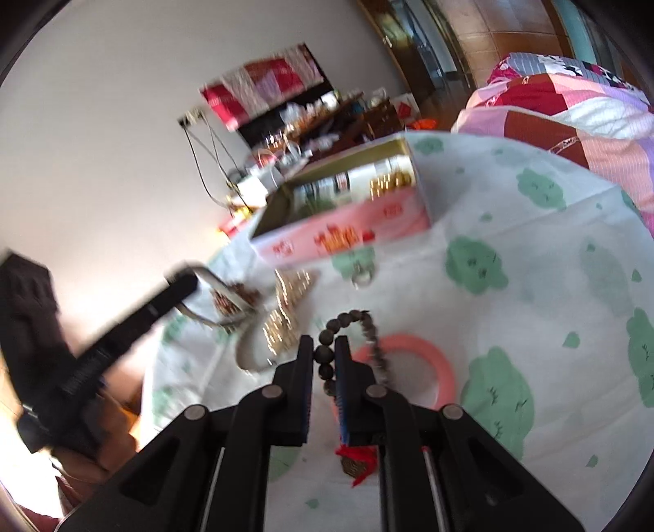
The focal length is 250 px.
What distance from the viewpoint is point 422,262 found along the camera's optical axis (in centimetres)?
19.2

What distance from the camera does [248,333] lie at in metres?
0.243

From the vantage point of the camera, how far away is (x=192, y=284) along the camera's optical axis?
152 millimetres

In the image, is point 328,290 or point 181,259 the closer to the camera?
point 328,290

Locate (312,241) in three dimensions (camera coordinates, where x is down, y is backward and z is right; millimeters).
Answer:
(-38, -251, -7)

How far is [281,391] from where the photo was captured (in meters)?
0.073

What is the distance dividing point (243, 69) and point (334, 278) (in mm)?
1609

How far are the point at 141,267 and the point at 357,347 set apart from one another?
152.6 cm

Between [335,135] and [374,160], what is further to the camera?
[335,135]

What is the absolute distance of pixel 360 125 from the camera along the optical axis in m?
1.463

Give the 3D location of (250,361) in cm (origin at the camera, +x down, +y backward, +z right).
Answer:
(7.5, -21.7, -6.3)

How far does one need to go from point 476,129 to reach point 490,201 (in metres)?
0.346

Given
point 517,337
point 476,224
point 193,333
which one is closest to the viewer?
point 517,337

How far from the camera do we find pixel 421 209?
200 millimetres

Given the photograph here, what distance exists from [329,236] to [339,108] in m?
1.448

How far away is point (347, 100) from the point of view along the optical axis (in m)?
1.331

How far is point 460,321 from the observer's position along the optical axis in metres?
0.143
